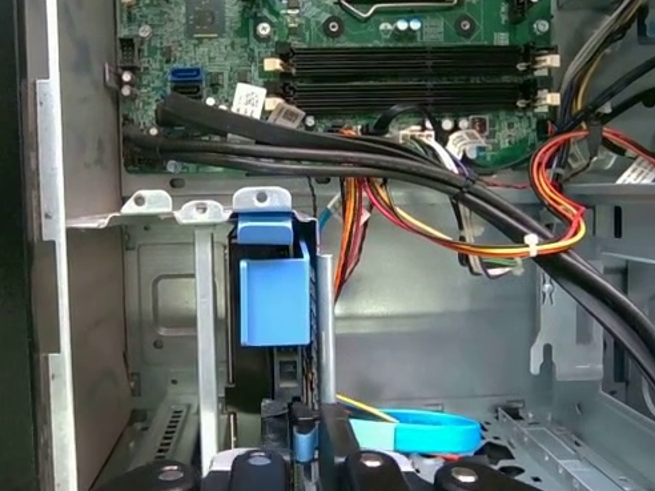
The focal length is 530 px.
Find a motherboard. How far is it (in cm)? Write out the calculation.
Location: (305, 9)
Endpoints: (117, 27), (550, 27)
Span in the image = 550 - 117 = 433 px
Real span ≈ 24.5 cm
Depth = focal length · real span / span in the image = 530 · 24.5 / 433 = 30.0 cm
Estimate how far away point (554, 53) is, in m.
0.285
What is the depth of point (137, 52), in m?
0.287
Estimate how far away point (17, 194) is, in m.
0.139
